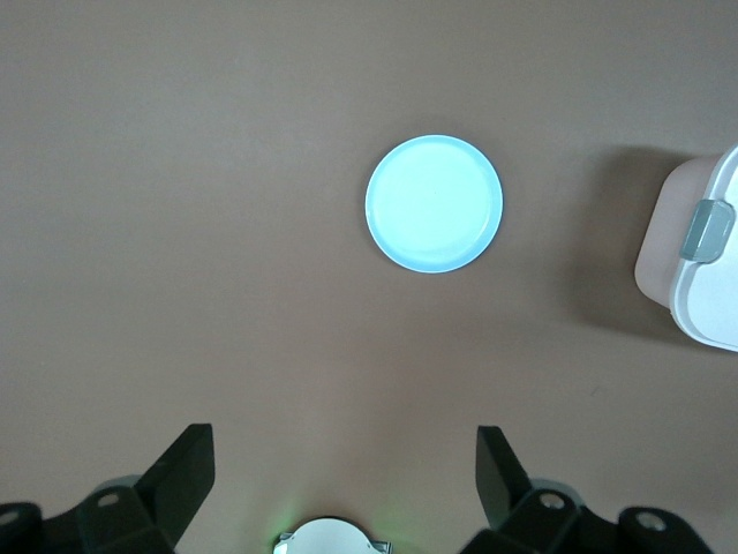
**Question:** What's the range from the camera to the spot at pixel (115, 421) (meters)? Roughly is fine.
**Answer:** approximately 0.72 metres

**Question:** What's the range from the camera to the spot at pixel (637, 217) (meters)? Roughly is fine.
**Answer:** approximately 0.61 metres

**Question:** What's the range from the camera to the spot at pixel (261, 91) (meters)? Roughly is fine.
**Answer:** approximately 0.60 metres

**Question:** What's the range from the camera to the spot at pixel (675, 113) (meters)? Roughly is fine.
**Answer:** approximately 0.58 metres

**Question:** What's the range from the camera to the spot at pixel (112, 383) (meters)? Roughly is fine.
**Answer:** approximately 0.70 metres

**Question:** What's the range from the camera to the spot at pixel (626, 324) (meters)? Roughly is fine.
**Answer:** approximately 0.65 metres

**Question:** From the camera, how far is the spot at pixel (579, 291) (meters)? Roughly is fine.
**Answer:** approximately 0.64 metres

